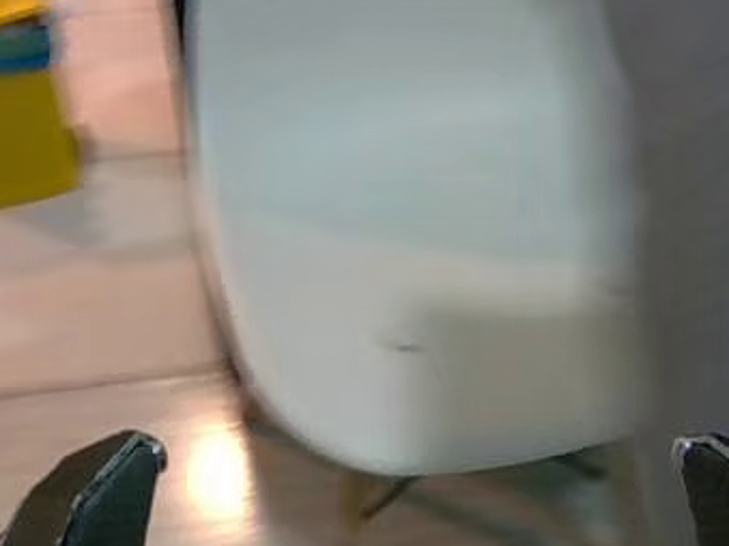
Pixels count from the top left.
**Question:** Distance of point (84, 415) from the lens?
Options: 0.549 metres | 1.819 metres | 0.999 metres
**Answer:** 0.999 metres

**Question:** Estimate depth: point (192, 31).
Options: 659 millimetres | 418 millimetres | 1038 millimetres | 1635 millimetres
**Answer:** 659 millimetres

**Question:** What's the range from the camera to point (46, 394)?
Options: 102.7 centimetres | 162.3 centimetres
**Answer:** 102.7 centimetres

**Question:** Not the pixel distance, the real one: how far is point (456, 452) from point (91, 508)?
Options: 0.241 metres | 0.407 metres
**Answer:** 0.407 metres

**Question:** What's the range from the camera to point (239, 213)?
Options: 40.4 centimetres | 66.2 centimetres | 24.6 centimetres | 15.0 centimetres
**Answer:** 66.2 centimetres

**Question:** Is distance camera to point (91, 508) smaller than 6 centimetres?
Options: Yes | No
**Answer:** No

